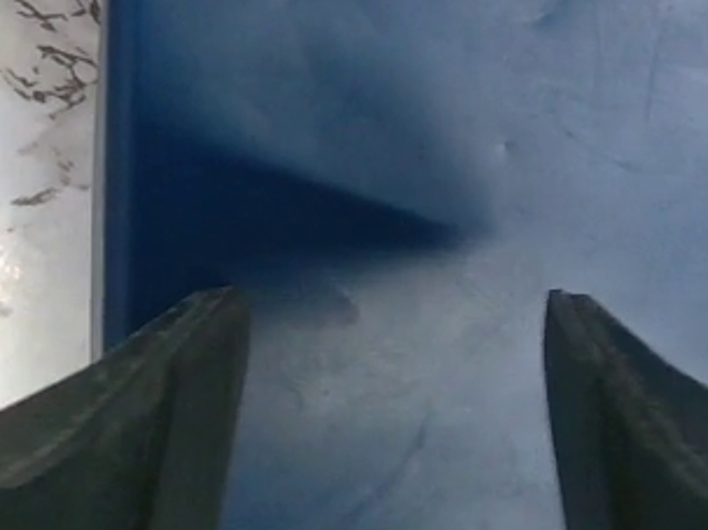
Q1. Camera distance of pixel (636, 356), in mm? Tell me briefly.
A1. Pixel (636, 356) sits 109mm from the camera.

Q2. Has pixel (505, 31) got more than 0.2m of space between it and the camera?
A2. no

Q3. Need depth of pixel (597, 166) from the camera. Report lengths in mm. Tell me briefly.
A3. In this image, the depth of pixel (597, 166) is roughly 163mm.

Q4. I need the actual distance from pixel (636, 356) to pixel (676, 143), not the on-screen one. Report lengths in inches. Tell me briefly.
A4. The segment joining pixel (636, 356) and pixel (676, 143) has a length of 2.8in.

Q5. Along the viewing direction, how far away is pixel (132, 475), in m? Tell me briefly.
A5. Along the camera's viewing axis, pixel (132, 475) is 0.100m out.

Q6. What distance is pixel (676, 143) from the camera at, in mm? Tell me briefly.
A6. Measured from the camera, pixel (676, 143) is 165mm away.

